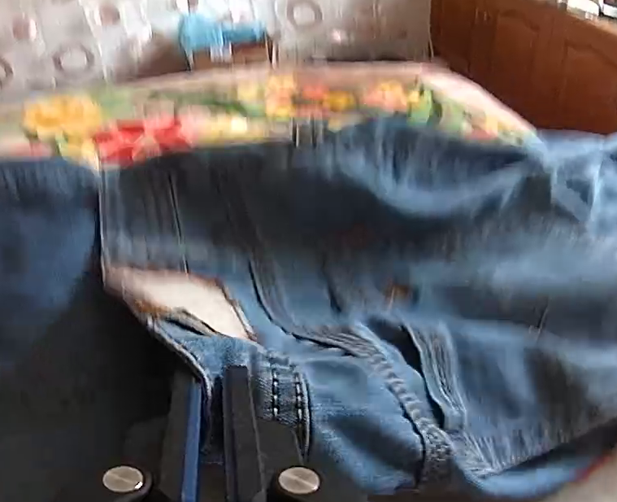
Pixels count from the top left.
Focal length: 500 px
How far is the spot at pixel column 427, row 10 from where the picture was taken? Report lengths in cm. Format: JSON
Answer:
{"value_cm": 198.9}
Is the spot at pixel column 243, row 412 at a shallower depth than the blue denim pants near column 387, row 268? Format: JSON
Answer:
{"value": true}
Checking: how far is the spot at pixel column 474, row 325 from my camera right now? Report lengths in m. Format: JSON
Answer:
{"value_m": 0.225}
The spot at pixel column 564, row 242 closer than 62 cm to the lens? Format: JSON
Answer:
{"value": true}
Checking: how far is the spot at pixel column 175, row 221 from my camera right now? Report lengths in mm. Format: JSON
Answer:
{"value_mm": 227}
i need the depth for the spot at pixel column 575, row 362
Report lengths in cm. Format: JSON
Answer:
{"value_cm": 20.4}
